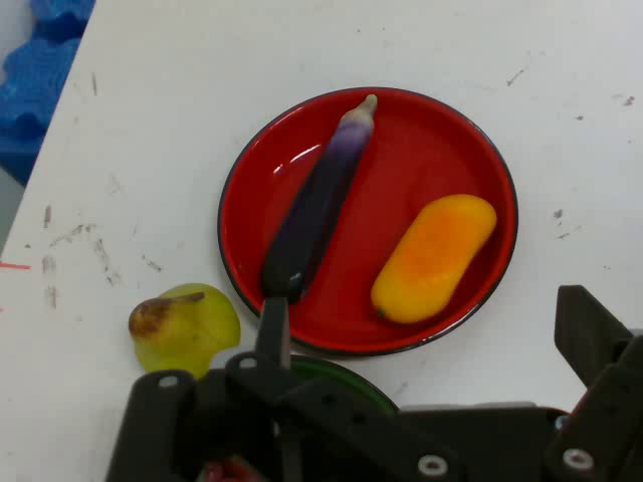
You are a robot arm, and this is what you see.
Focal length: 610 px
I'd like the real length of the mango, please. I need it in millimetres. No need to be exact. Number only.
113

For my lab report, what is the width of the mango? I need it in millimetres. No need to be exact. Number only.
53

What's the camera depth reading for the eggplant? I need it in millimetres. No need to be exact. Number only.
484

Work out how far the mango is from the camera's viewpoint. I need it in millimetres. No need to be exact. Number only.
442

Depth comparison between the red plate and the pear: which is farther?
red plate

